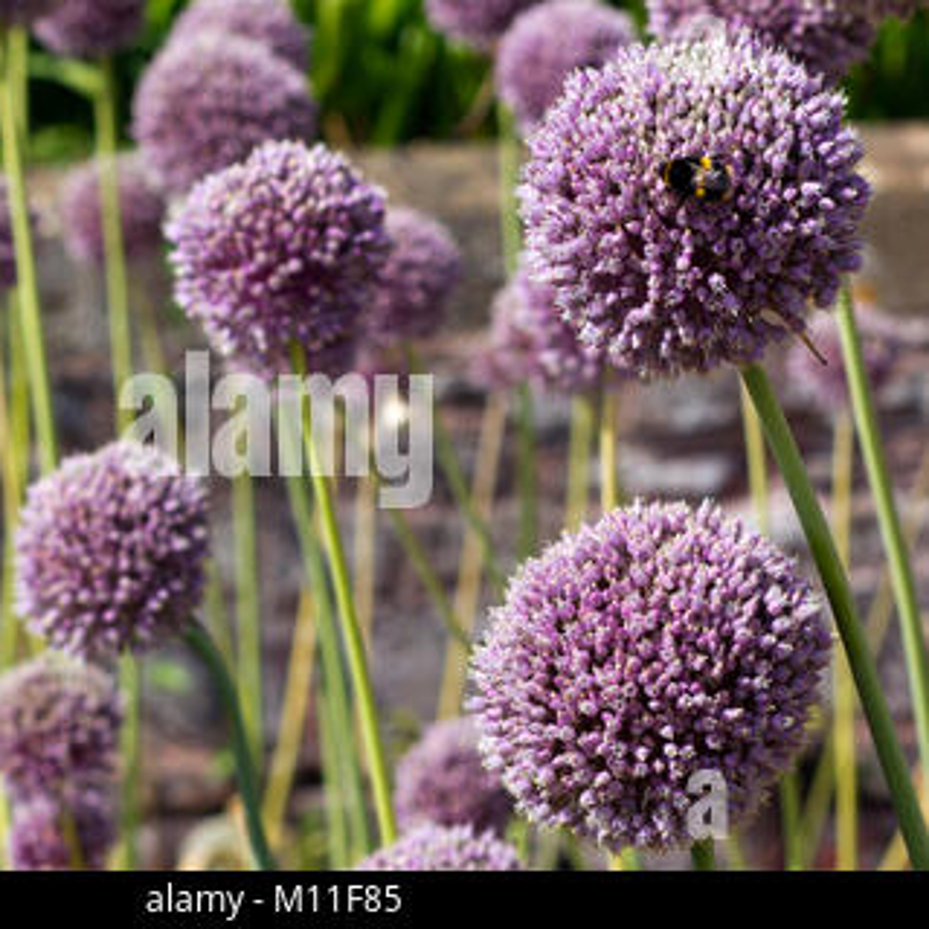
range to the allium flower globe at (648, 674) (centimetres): 60
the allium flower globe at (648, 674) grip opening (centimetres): 8
